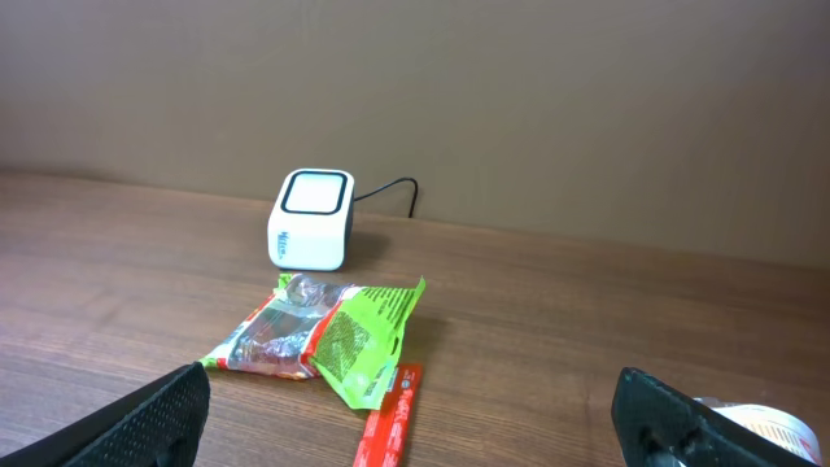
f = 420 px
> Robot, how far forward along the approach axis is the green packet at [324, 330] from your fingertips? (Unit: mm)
198 mm
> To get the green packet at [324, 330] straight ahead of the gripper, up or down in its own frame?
down
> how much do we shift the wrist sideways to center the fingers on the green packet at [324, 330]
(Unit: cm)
left by 6.9 cm
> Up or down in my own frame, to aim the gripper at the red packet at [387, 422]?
down
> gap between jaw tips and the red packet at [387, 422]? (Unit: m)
0.234 m
